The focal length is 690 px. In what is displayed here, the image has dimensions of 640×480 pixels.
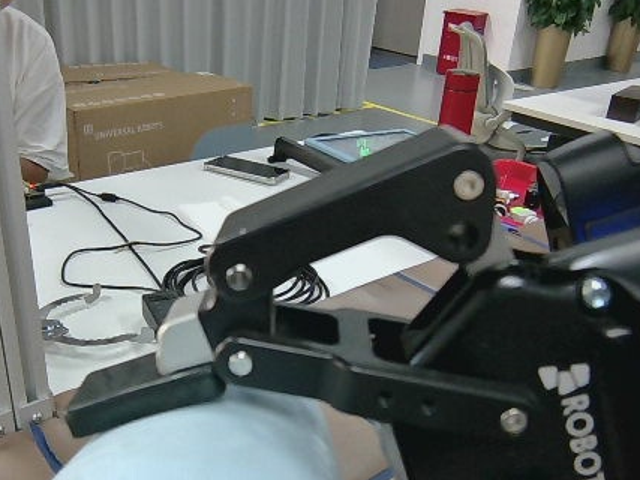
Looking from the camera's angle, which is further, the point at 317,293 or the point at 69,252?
the point at 69,252

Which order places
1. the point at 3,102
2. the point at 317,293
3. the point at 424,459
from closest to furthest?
the point at 424,459 → the point at 3,102 → the point at 317,293

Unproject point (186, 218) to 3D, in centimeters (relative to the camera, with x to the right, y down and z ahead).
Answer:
(-22.6, -3.7, 117.2)

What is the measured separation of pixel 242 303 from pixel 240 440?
2.9 cm

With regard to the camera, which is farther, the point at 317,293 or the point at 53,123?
the point at 53,123

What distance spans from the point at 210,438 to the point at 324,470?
0.03 metres

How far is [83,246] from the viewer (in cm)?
104.3

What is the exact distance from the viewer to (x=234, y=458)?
13.3 cm

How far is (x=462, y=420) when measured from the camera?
14.8 cm

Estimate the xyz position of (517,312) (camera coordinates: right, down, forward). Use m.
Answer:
(0.042, 0.015, 0.149)

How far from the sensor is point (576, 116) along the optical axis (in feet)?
6.86

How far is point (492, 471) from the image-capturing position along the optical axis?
0.519ft

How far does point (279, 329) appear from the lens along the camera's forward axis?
0.16m

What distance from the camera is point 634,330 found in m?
0.14

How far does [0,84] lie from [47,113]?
3.911ft

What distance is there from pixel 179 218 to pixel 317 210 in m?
1.06

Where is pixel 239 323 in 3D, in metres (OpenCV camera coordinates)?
(-0.018, 0.018, 0.149)

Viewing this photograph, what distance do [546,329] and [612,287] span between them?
0.01 m

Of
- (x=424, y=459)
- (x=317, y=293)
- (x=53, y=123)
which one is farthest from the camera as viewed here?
(x=53, y=123)

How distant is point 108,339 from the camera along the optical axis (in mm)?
802

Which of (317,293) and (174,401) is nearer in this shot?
(174,401)

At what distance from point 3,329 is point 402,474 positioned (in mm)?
424

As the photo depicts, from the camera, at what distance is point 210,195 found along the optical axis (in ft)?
4.19
